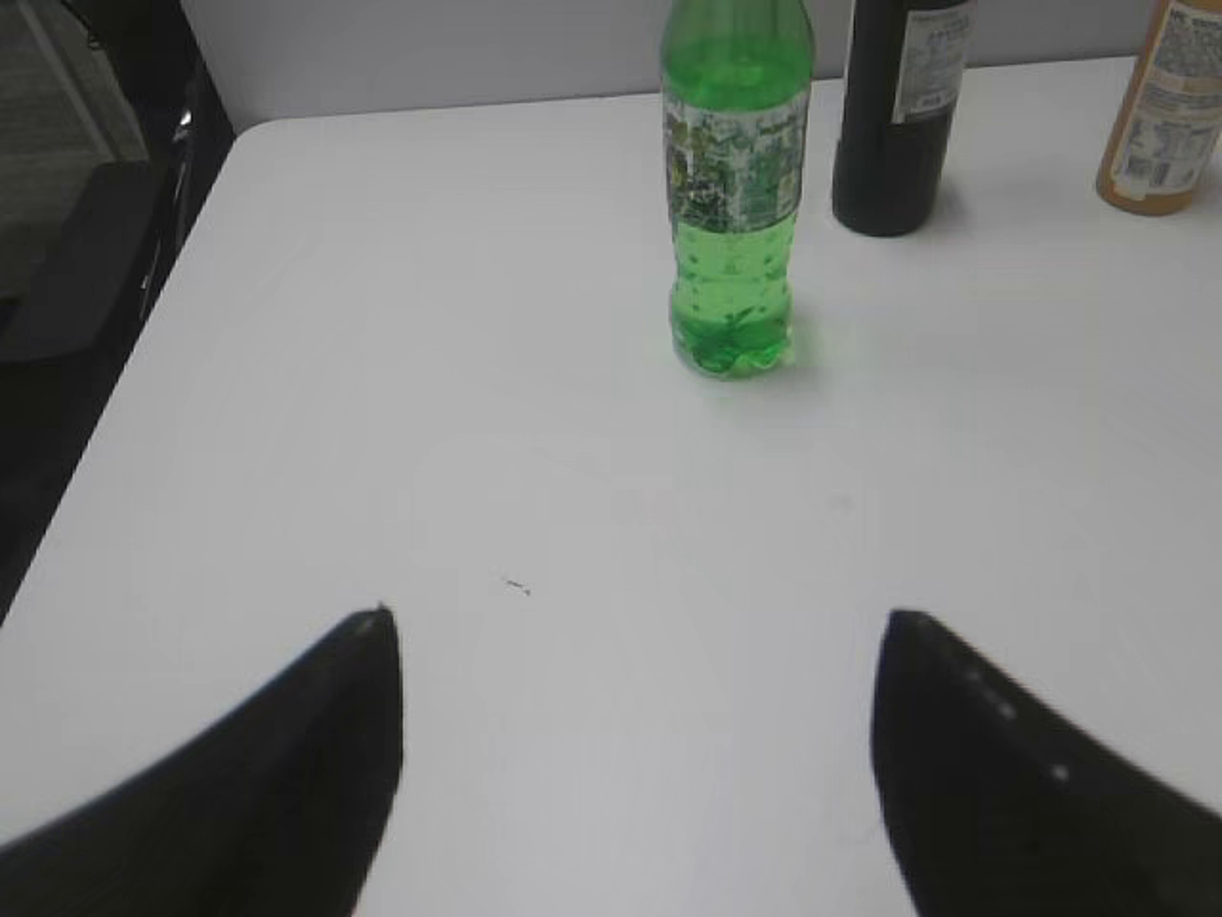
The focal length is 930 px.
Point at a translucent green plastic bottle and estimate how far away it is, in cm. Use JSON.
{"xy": [736, 56], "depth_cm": 35.4}
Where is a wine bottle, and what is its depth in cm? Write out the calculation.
Position in the image: (905, 42)
Edge pixels: (845, 109), (949, 121)
Size in the image = sqrt((949 - 845)^2 + (121 - 109)^2) = 105 px
Actual size ≈ 5.4 cm
Distance = focal length * actual size / size in the image = 930 * 5.4 / 105 = 47.8 cm
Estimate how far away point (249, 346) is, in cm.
51.8
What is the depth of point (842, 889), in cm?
32.1
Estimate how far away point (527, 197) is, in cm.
60.6
